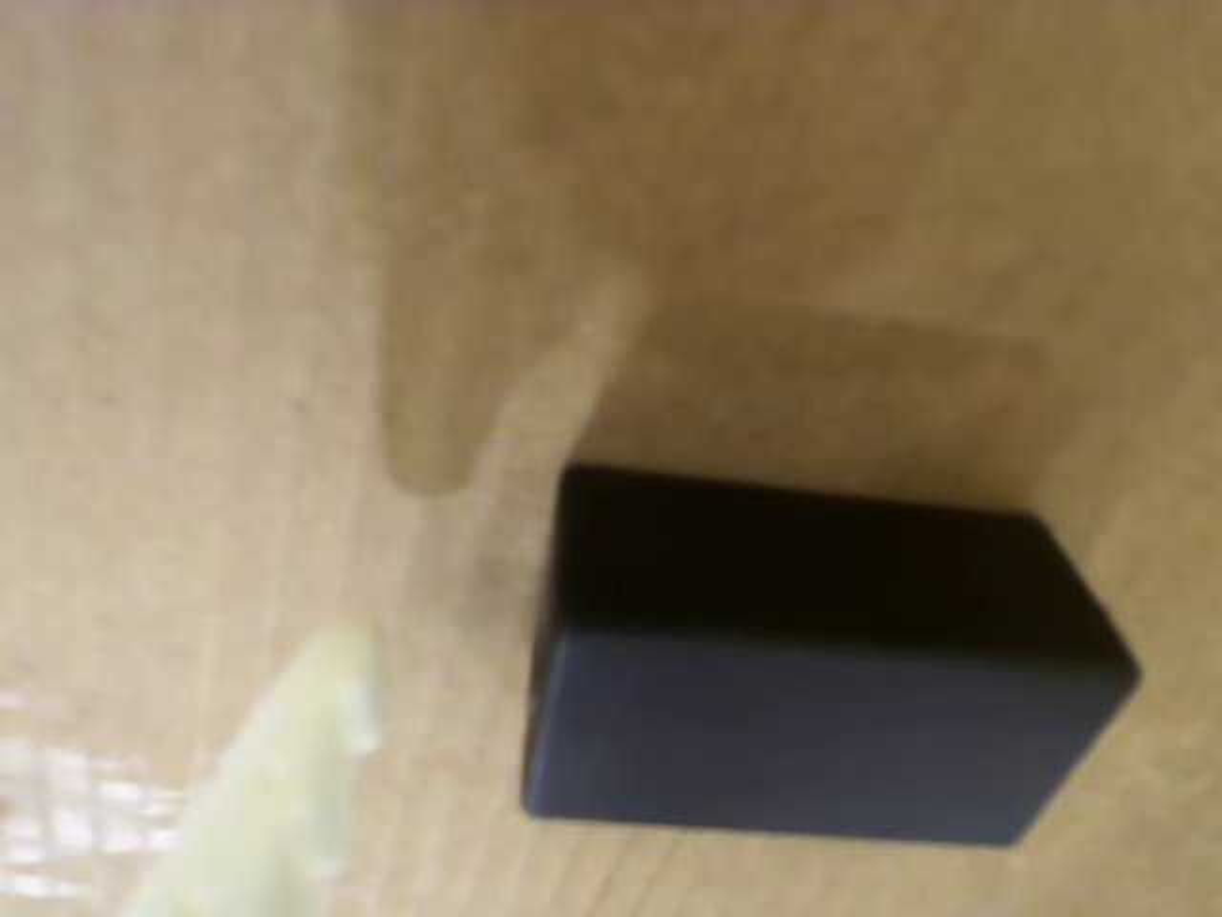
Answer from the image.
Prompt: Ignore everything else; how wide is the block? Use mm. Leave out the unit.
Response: 22

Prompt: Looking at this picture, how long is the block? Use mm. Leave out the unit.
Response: 36

